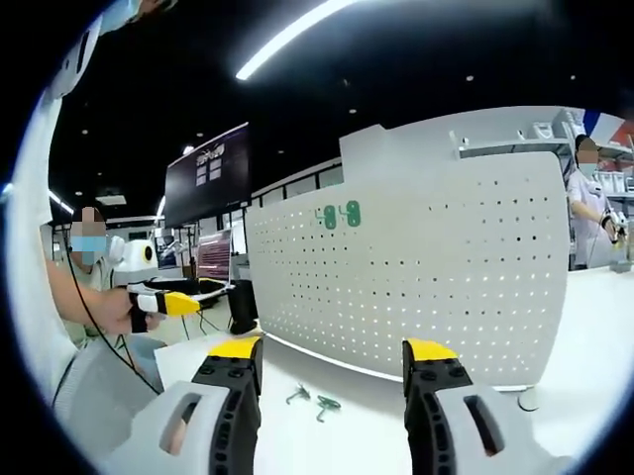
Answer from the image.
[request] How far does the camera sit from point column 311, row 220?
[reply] 41.2 centimeters
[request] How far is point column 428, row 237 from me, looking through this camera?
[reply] 27.7 centimeters
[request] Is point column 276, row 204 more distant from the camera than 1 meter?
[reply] no
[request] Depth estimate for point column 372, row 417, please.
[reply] 23.6 centimeters
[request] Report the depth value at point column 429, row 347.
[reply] 8.3 centimeters
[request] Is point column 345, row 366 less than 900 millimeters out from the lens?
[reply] yes
